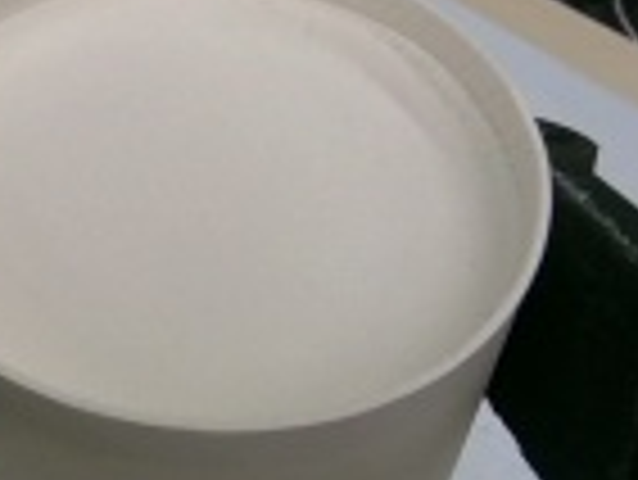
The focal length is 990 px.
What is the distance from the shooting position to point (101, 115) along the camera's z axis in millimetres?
86

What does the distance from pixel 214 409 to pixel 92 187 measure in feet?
0.07

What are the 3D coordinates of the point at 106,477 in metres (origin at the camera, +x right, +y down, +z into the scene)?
(-0.015, 0.017, 0.070)

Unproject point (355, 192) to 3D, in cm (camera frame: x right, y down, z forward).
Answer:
(0.3, -0.4, 8.6)

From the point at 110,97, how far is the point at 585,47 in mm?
503

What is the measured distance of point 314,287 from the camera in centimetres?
8.0

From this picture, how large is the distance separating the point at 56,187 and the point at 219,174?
1.4cm

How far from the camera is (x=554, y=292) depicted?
0.300 ft

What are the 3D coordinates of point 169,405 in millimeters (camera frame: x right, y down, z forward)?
(-11, 12, 71)

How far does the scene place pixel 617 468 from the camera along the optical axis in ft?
0.28

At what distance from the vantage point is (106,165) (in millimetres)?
83

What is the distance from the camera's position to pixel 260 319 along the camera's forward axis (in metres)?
0.08

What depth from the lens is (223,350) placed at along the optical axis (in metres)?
0.07

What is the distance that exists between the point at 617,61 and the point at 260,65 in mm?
490

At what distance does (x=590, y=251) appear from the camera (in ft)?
0.28

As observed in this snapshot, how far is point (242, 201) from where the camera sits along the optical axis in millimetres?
83

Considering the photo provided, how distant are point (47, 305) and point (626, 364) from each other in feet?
0.15
